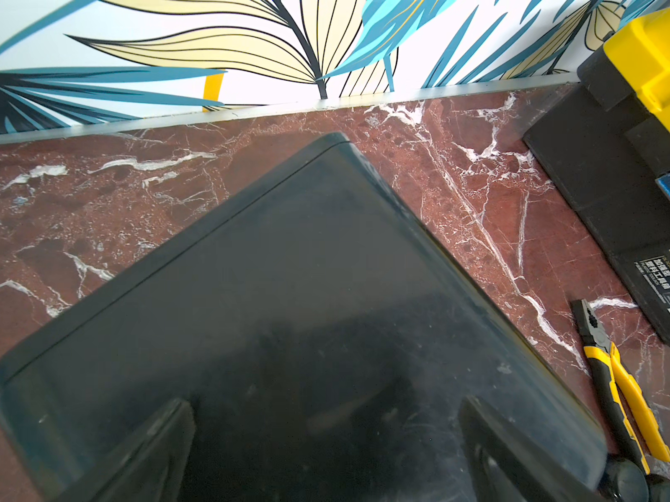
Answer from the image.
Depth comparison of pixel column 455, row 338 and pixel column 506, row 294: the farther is pixel column 506, row 294.
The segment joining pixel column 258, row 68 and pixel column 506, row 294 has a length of 15.7 inches.
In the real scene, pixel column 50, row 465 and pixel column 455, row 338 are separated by 6.0 inches, point to point.
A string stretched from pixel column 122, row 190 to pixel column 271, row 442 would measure 12.2 inches.
